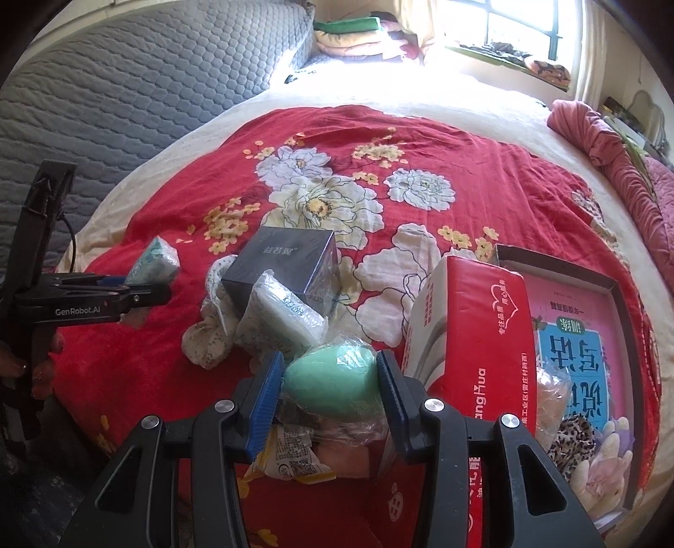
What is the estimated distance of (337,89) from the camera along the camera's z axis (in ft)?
2.353

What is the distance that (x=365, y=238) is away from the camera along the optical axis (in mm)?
277

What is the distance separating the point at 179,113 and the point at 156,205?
1.592ft

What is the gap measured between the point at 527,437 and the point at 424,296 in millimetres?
123

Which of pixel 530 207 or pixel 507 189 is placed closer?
pixel 530 207

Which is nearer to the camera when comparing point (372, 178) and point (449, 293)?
point (449, 293)

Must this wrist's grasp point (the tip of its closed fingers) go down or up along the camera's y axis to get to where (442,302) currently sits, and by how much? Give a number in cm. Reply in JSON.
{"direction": "up", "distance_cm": 2.9}

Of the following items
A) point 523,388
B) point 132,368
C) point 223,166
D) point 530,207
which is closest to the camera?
point 523,388

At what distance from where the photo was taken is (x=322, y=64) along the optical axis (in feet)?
3.300

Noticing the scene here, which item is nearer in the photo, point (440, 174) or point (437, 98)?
point (440, 174)

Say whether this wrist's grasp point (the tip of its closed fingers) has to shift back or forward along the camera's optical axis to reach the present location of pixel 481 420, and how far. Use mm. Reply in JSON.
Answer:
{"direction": "back", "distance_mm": 60}

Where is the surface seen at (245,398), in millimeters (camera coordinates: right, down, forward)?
(-30, 38, 80)

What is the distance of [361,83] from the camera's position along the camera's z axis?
2.505ft

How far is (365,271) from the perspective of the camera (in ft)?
0.824

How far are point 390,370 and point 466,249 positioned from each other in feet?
0.718

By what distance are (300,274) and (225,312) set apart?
66mm

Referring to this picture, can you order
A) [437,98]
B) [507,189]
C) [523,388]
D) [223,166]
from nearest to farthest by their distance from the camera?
[523,388], [507,189], [223,166], [437,98]

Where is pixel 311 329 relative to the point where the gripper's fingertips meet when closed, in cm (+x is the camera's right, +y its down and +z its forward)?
(-1.3, -1.3, 2.1)

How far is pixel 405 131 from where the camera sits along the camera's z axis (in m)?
0.425

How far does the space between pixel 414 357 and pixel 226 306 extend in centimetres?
14.2

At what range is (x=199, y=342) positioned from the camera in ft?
0.664

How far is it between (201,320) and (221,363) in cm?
5.4

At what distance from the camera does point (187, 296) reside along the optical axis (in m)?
0.253

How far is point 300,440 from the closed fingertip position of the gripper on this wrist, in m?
0.063

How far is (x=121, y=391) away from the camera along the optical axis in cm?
18.8

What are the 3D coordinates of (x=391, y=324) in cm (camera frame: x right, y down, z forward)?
(5.0, 3.0, 21.6)

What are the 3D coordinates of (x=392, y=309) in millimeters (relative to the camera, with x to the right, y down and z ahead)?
(53, 18, 224)
